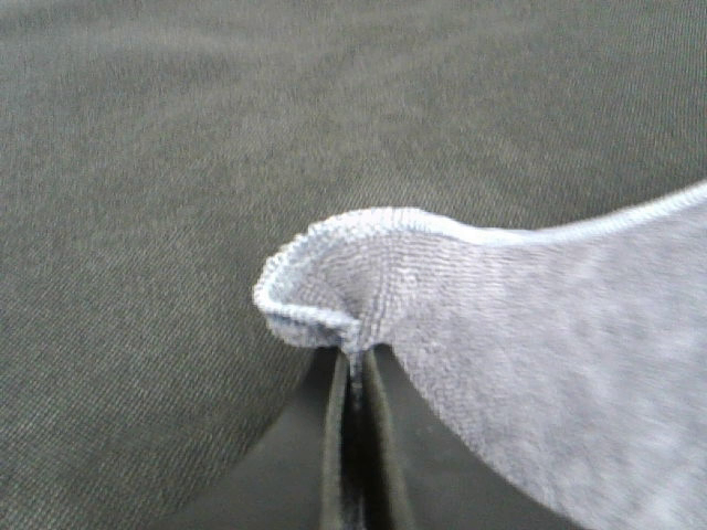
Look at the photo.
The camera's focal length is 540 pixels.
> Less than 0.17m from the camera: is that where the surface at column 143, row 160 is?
no
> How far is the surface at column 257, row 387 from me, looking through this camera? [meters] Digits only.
0.197
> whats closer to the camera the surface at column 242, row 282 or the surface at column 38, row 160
surface at column 242, row 282
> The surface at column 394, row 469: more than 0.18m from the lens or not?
no
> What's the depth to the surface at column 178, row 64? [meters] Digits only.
0.324
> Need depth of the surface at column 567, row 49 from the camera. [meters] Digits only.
0.326
